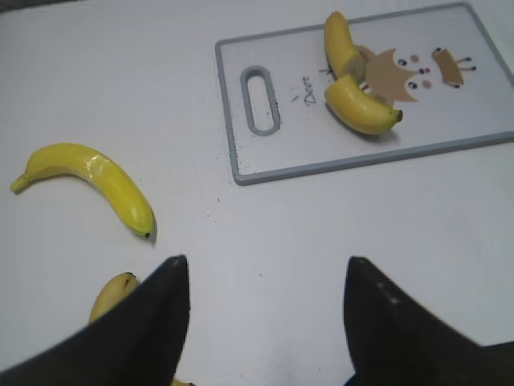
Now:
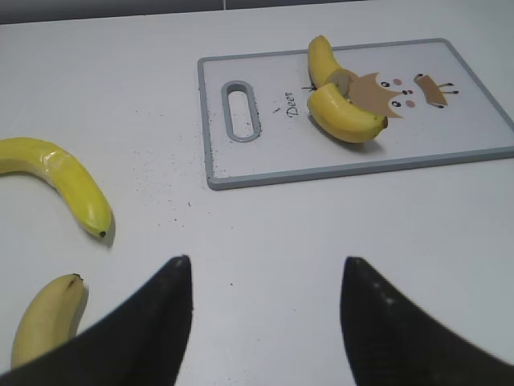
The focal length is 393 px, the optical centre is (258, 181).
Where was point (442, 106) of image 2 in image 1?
[458, 86]
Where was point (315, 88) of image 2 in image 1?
[331, 71]
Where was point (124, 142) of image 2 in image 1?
[154, 139]
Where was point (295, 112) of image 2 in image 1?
[313, 100]
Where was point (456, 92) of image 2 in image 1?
[474, 68]
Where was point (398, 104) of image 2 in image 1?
[415, 86]
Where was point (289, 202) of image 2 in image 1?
[309, 194]
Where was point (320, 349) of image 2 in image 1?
[340, 330]
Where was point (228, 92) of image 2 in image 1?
[247, 78]
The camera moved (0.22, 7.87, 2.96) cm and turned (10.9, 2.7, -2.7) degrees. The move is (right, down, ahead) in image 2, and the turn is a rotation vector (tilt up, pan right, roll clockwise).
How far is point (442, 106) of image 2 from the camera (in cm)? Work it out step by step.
Same point in image 1: (458, 86)
Lens distortion: small
With the camera's turn undone = (458, 86) rotated by (-10.9, -2.7, 2.7) degrees = (433, 172)
Shift in y = 172 − 106 = 66 px
Pixels from centre = 172 − 181 = -9 px
Depth = (focal length × move down − pixels from centre × move ahead) ÷ shift = (393 × 7.87 − (-9) × 2.96) ÷ 66 = (3092.91 − (-26.64)) ÷ 66 = 3119.55 ÷ 66 = 47.3 cm
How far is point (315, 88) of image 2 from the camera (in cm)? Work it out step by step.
Same point in image 1: (331, 71)
Lens distortion: small
With the camera's turn undone = (331, 71) rotated by (-10.9, -2.7, 2.7) degrees = (313, 152)
Shift in y = 152 − 88 = 64 px
Pixels from centre = 152 − 181 = -29 px
Depth = (focal length × move down − pixels from centre × move ahead) ÷ shift = (393 × 7.87 − (-29) × 2.96) ÷ 64 = (3092.91 − (-85.84)) ÷ 64 = 3178.75 ÷ 64 = 49.7 cm
